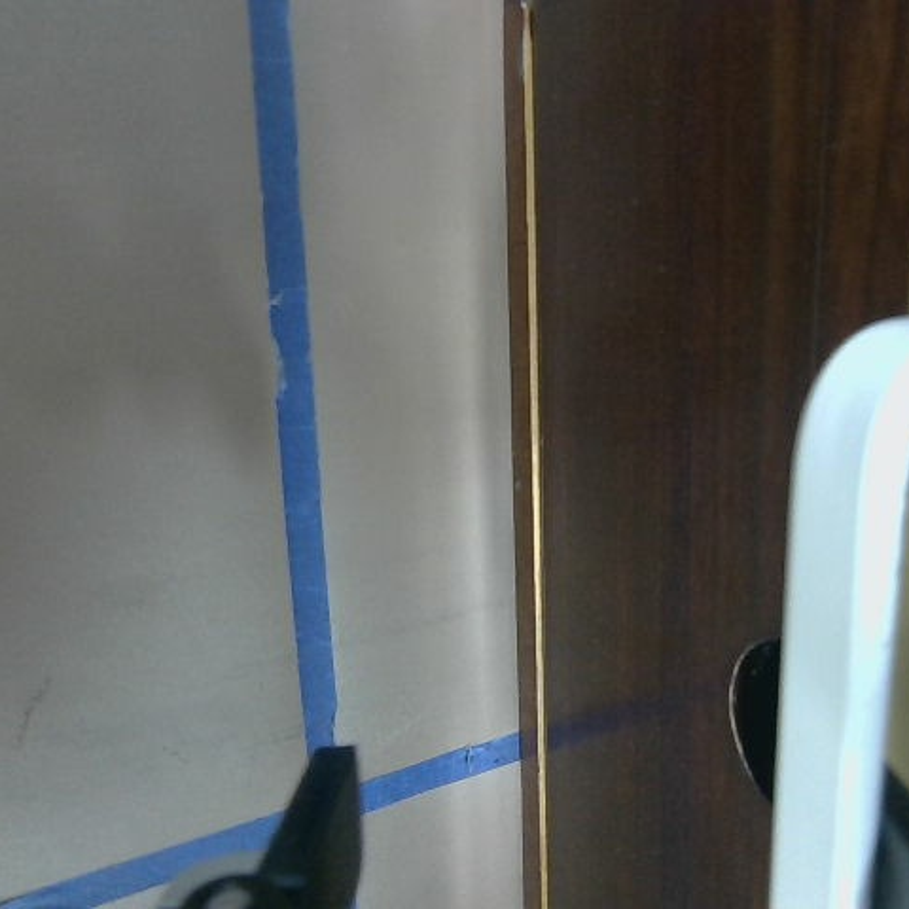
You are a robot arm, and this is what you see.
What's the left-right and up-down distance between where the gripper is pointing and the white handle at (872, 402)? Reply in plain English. Approximately 3.2 cm to the right and 7.0 cm up.
